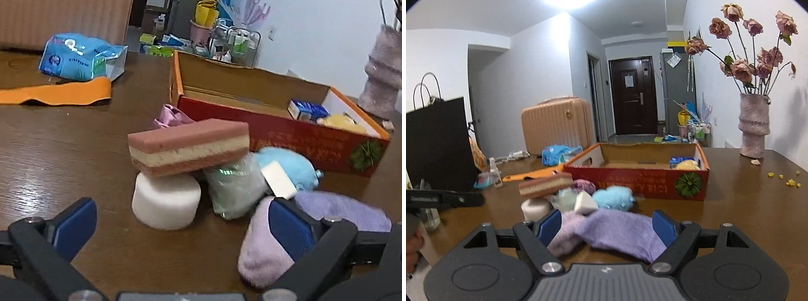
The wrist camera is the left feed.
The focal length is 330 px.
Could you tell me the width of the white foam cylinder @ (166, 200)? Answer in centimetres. Just about 5.9 centimetres.
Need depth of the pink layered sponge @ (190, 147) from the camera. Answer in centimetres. I'd estimate 28.2 centimetres.
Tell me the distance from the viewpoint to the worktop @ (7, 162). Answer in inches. Roughly 12.2 inches from the viewpoint.
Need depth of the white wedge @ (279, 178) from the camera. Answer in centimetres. 30.6 centimetres, roughly.
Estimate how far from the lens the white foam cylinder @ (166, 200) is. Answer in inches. I'd say 10.7 inches.
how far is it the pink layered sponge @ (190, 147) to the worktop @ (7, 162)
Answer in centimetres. It comes to 19.1 centimetres.
